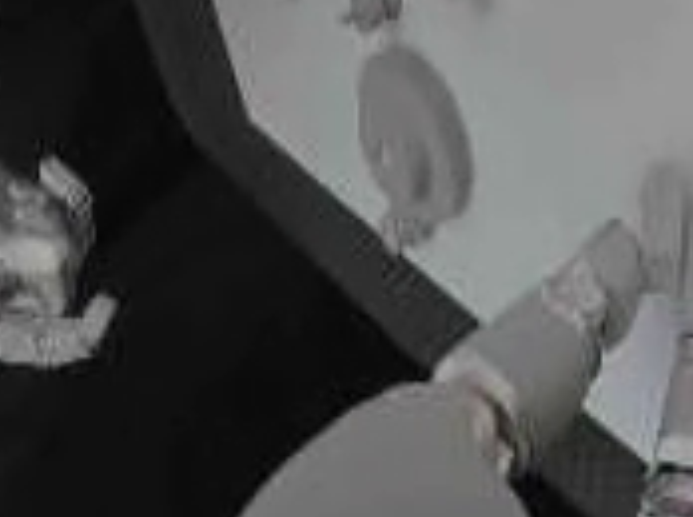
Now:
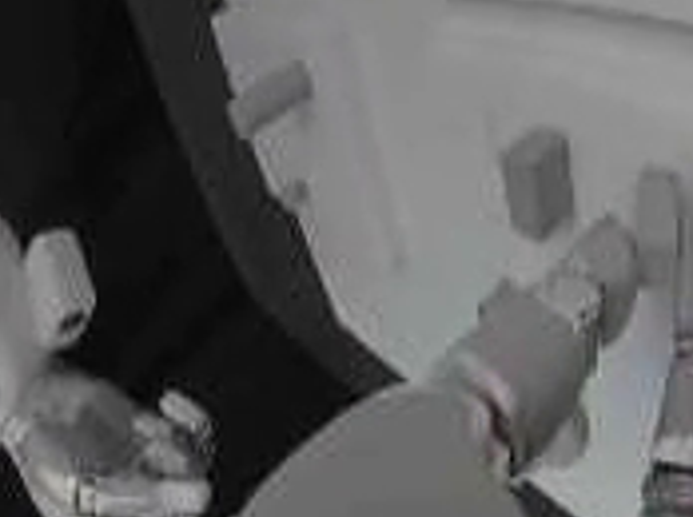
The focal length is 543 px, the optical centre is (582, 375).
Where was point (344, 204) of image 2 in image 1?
out of view
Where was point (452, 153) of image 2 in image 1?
out of view
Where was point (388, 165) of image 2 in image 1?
out of view
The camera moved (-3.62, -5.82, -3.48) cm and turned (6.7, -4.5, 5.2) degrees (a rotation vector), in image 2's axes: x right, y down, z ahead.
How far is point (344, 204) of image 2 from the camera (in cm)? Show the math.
In image 1: out of view, so can't triangulate
Depth: about 26.2 cm
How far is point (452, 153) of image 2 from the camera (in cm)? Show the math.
In image 1: out of view, so can't triangulate
Depth: about 19.4 cm
